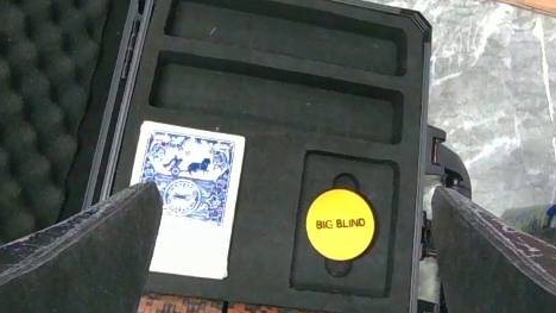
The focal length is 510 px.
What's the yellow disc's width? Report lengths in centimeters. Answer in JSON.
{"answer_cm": 4.8}
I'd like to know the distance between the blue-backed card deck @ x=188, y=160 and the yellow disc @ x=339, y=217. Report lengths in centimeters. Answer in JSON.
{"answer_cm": 10.8}
